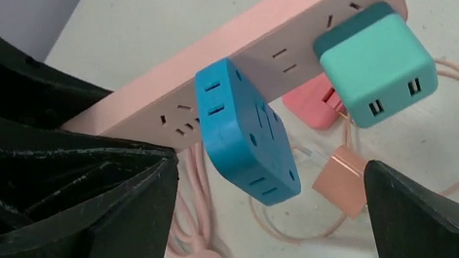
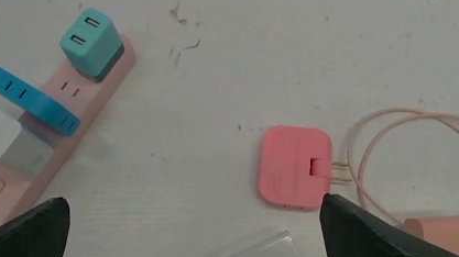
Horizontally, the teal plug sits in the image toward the left.
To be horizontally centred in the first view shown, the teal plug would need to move left.
